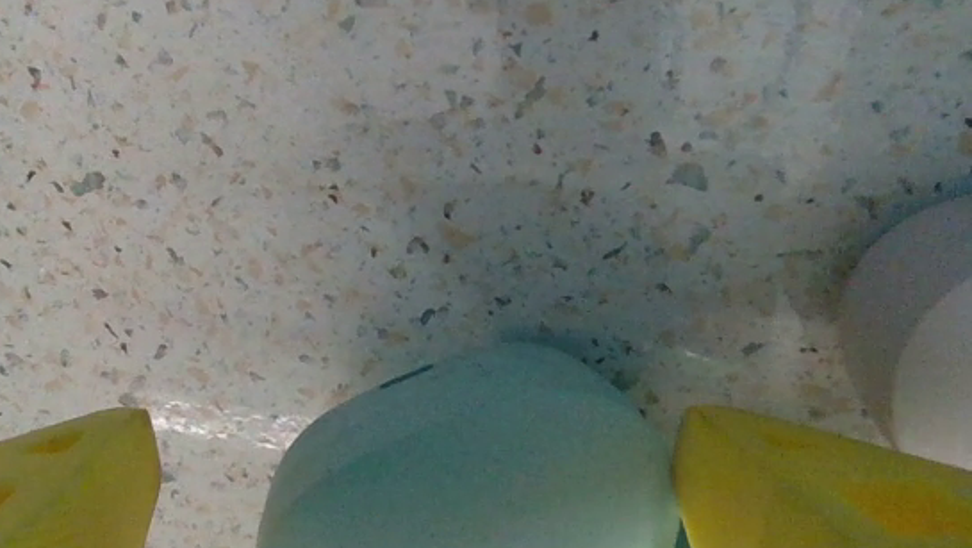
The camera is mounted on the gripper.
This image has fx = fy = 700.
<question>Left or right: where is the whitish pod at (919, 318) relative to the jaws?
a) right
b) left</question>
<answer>a</answer>
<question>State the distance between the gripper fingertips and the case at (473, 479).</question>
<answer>15 millimeters</answer>
